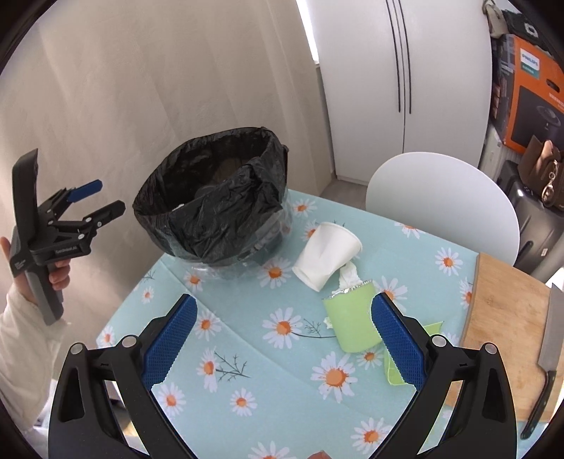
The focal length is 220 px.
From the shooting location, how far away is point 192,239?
0.244 meters

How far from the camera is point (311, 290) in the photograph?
324mm

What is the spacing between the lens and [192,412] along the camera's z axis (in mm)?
225

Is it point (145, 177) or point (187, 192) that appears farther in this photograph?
point (145, 177)

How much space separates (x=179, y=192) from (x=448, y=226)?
1.864ft

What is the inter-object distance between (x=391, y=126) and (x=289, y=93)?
2.046ft

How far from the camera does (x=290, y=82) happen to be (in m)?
0.847

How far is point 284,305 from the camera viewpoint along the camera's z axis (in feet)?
1.044

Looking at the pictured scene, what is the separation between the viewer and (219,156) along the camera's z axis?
1.347 ft

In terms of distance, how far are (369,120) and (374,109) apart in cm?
9.0

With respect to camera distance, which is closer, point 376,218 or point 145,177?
point 376,218

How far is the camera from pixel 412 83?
76.1cm

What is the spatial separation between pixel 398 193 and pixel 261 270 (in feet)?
1.120

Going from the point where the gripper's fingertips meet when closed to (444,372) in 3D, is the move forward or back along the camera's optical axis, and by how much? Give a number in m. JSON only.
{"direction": "back", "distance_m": 0.083}

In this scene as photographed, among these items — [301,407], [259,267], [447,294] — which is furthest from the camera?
[259,267]

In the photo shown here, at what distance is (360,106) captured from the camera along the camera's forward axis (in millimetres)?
1061

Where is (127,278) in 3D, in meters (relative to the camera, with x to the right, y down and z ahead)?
(-0.487, 0.136, 0.552)

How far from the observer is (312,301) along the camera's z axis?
0.312 metres

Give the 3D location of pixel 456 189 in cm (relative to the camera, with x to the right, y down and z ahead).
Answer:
(36.7, -9.5, 33.7)

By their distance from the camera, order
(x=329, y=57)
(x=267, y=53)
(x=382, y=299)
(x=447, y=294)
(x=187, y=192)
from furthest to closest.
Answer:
(x=329, y=57)
(x=267, y=53)
(x=187, y=192)
(x=447, y=294)
(x=382, y=299)

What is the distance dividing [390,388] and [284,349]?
6.21 inches

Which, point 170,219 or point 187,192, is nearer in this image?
point 170,219

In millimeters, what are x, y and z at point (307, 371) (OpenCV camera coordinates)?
(35, 180, 246)

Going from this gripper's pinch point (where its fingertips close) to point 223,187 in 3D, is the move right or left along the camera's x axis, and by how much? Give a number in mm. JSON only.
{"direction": "left", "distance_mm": 61}

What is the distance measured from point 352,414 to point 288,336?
0.483 feet

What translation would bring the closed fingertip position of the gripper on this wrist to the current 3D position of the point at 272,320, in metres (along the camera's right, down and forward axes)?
(-0.014, 0.091, 0.178)

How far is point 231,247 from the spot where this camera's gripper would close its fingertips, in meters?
0.134
